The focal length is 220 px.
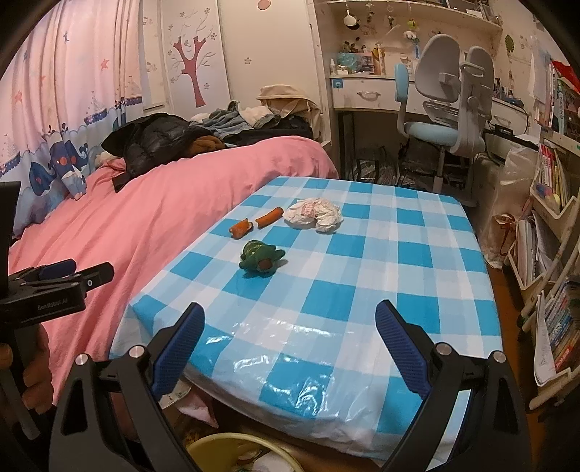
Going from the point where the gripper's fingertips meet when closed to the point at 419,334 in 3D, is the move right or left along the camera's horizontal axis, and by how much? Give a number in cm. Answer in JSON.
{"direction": "right", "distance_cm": 5.2}

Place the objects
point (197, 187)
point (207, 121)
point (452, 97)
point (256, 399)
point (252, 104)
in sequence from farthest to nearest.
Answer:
point (252, 104) > point (207, 121) > point (452, 97) > point (197, 187) > point (256, 399)

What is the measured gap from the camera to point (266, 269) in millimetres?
295

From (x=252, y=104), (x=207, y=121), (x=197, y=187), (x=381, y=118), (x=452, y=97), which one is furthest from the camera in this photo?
(x=381, y=118)

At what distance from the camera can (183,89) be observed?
50.13 inches

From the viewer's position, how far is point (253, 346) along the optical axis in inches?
8.34

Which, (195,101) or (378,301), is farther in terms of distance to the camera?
(195,101)

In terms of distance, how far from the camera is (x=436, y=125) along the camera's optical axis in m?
0.671

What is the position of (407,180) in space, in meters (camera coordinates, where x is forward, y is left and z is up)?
(1.306, -0.787, 0.426)

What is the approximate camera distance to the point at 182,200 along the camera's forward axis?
0.452 m

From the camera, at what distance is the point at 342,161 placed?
1.375m

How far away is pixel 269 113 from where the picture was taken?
0.960 m

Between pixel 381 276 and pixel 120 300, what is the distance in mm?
395

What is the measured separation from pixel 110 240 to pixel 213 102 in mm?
1366

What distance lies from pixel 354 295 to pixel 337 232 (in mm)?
136

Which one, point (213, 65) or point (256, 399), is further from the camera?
point (213, 65)

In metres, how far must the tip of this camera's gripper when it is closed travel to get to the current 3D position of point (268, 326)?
0.118

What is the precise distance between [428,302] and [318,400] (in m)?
0.169

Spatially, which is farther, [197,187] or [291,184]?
[291,184]

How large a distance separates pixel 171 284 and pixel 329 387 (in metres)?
0.257

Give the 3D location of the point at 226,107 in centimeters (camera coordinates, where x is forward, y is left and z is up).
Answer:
(126.1, 43.1, 92.3)

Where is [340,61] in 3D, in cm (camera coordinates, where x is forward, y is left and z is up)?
(103.2, -32.0, 114.6)

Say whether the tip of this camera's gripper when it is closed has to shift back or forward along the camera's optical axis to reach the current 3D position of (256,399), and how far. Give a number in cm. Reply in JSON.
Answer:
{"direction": "forward", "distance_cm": 3.8}

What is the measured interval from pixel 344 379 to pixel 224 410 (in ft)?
1.354

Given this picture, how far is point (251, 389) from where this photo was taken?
0.566 ft

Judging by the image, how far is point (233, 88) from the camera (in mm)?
1172

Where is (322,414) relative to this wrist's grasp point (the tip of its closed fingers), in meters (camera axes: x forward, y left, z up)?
(0.016, -0.026, -0.106)
